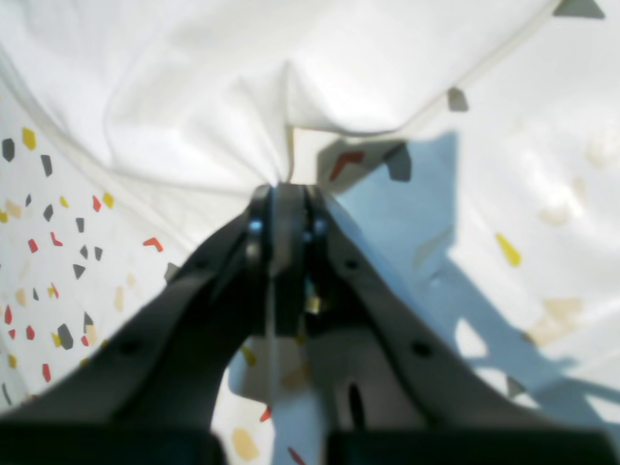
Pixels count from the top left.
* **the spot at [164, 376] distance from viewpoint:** 6.0 cm
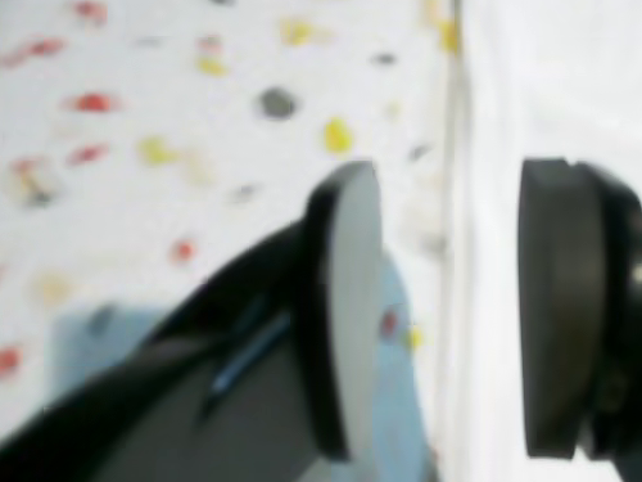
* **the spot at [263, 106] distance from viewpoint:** 24.0 cm
